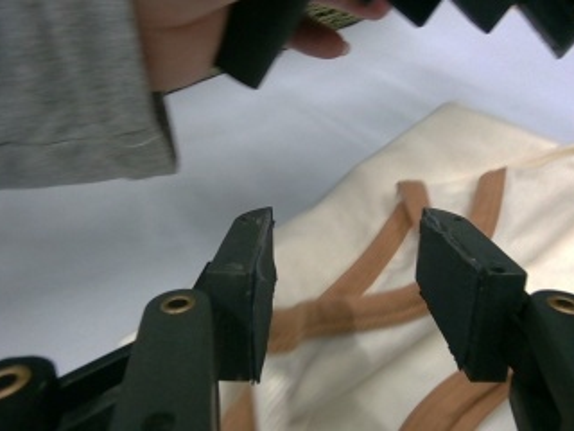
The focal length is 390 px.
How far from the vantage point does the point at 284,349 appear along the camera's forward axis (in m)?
0.152

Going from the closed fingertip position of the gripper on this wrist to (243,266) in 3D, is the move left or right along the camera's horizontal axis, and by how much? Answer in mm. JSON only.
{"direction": "left", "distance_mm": 25}

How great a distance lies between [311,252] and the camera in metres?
0.184

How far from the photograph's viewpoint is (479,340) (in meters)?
0.072

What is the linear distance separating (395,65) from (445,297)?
253 mm

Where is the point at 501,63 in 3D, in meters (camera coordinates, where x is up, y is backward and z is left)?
(0.117, -0.289, -0.166)

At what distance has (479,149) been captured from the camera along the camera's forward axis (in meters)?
0.225

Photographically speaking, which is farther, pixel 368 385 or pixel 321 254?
pixel 321 254

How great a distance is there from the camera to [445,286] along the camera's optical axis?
0.083 m

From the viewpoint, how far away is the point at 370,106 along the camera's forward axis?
26.0 centimetres

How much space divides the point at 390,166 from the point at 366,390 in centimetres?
12.5

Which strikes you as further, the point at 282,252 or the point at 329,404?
the point at 282,252

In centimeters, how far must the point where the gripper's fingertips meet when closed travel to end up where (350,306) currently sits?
6.0

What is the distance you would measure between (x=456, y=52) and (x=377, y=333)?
252mm

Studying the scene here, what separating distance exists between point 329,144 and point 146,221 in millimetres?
112

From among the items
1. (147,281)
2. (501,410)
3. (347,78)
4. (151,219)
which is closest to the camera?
(501,410)

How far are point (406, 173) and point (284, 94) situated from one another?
10.9 centimetres

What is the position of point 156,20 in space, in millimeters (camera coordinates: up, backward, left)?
(60, -121, 40)

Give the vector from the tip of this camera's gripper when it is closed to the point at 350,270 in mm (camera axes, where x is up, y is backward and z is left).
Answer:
(-18, -62, -12)

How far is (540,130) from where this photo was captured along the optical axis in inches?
9.26

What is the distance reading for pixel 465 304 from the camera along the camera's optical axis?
0.244ft

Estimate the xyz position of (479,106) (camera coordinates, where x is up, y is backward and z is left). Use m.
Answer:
(0.073, -0.254, -0.130)

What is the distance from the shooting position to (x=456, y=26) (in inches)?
13.14

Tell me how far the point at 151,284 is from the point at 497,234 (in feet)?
0.540

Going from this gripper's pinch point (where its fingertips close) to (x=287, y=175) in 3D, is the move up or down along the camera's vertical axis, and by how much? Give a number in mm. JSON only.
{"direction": "up", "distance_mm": 29}

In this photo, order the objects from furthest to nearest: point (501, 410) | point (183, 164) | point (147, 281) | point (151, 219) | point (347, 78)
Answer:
point (347, 78)
point (183, 164)
point (151, 219)
point (147, 281)
point (501, 410)

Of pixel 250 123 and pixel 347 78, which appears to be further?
pixel 347 78
